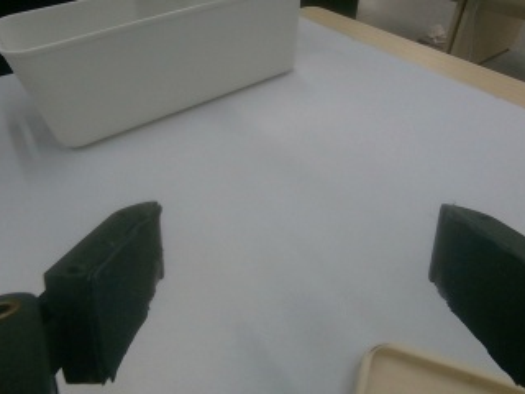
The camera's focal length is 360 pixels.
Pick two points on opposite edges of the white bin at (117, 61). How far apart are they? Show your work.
Real size ≈ 25.5 cm
Edge pixels: (23, 85), (296, 26)
Size in the image = sqrt((296 - 23)^2 + (85 - 26)^2) = 279 px
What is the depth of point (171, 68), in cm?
32.1
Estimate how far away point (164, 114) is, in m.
0.34
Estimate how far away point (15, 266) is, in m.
0.23
